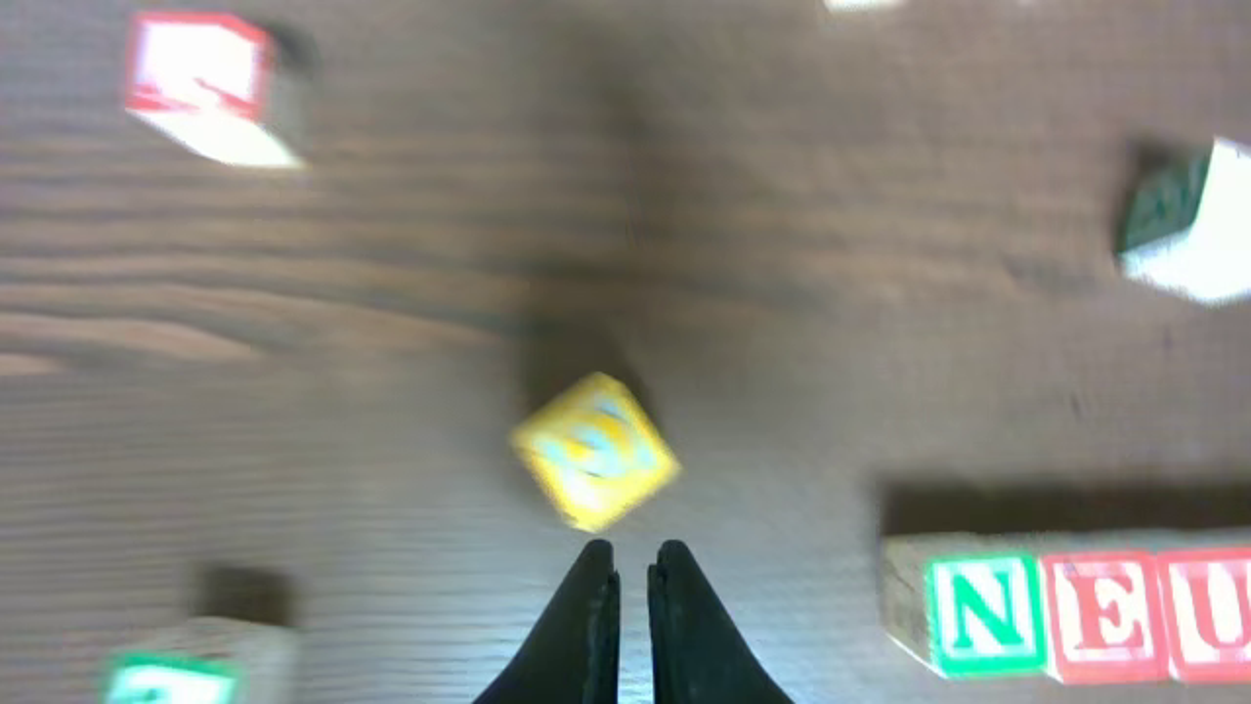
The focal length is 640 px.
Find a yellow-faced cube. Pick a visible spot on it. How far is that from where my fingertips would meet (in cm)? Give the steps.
Where the fingertips would meet: pixel (624, 578), depth ≈ 9.5 cm
Yellow-faced cube: pixel (589, 442), depth ≈ 16.5 cm
Forward = object depth − fingertip depth = 16.5 − 9.5 = 7.0 cm
Right of the fingertips ≈ -1.0 cm
Down from the fingertips ≈ -1.1 cm
Total distance = √(forward² + right² + down²) = √(7.0² + (-1.0)² + (-1.1)²) = 7.2 cm
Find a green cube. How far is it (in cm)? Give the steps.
Position in the image: (153, 677)
Edges: (108, 677), (237, 677)
Size in pixels = 237 − 108 = 129 px
Real size ≈ 3.1 cm
Distance = focal length × real size / size in pixels = 640 × 3.1 / 129 = 15.4 cm
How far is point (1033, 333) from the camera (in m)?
0.201
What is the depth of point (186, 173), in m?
0.206
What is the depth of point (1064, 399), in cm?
19.8
